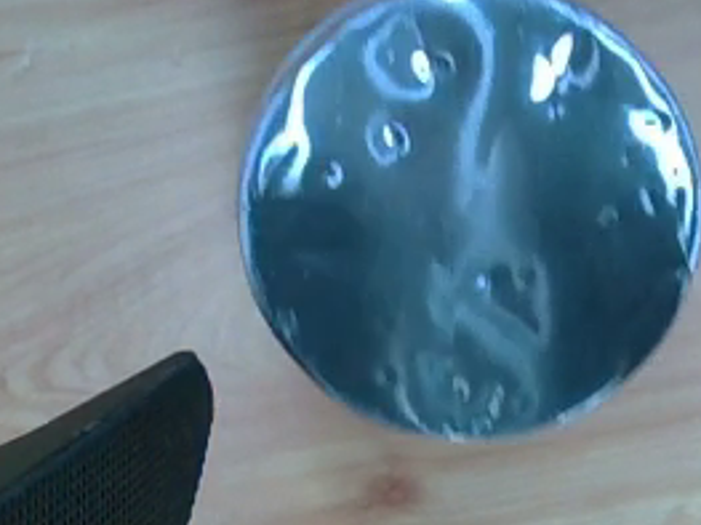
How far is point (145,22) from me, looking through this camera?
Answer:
26.5 centimeters
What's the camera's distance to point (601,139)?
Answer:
11.9 centimeters
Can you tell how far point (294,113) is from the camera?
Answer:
12.1 centimeters
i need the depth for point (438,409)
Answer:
12.7 centimeters
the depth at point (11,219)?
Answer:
27.8 centimeters
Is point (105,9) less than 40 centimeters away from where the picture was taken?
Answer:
Yes
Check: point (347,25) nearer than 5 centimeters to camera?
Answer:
No
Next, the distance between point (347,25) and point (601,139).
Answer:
3.2 centimeters
